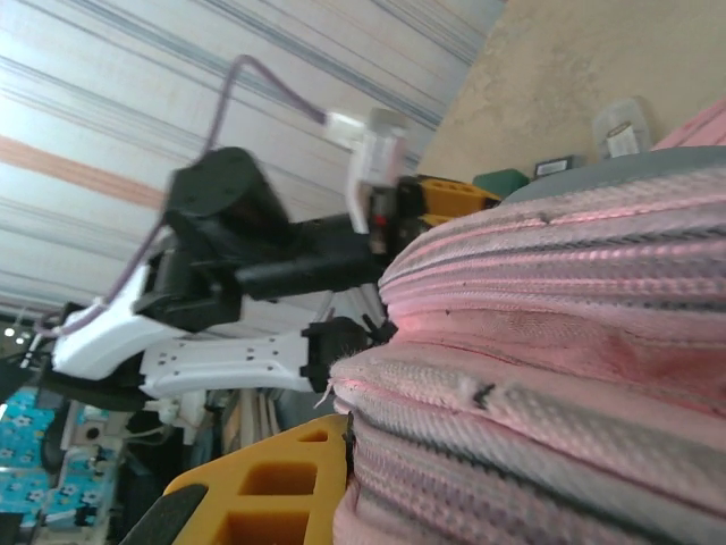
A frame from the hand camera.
Query: distance from camera to the point at [397, 208] (centimetres)?
Result: approximately 28.3 cm
Query: Judging by depth only, is the point at [566, 32] nearer to the viewer than the point at [509, 48]?
Result: yep
Query: How far apart, point to point, are the point at [281, 481] and the point at [202, 355] (centimetres)?
Result: approximately 46.6 cm
Query: Tell me how far into the scene the point at [267, 116] sits, measured from the camera. (in centimetres)
Result: approximately 69.0 cm
Query: For this image, determine the depth of the point at [281, 481]. (in centimetres)
Result: approximately 7.3 cm
